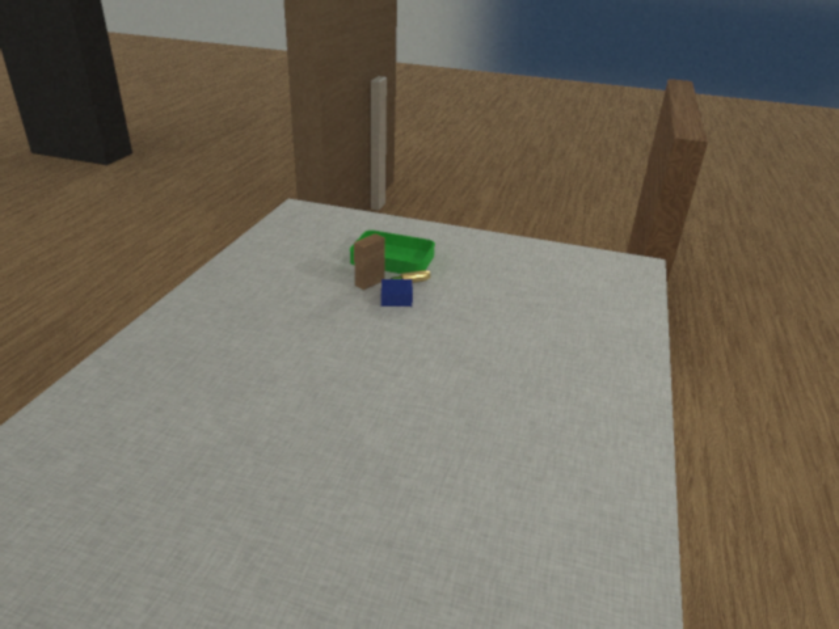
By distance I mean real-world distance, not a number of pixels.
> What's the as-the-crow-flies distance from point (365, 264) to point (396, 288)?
1.9 inches
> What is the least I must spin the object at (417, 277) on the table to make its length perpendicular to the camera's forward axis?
20°
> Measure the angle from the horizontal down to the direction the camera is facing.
33°
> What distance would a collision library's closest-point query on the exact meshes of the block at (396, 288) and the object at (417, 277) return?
0.4 inches
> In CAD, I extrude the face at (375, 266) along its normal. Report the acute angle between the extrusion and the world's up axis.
90°
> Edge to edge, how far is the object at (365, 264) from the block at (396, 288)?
0.6 inches
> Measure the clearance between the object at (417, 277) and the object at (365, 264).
0.4 inches
